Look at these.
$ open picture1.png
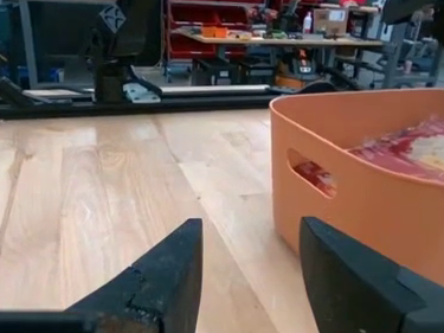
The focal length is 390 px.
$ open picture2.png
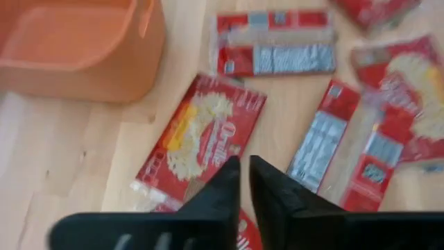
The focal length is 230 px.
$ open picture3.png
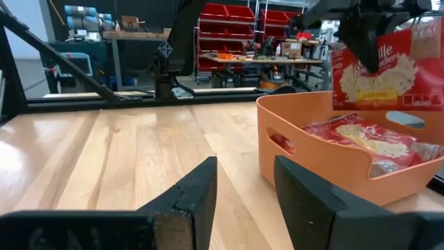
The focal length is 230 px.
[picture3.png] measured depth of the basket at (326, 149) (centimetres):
21.6
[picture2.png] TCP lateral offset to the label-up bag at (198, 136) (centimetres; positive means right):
-4.2
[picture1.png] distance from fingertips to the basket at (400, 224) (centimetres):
14.4
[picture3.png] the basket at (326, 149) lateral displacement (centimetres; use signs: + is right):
8.9
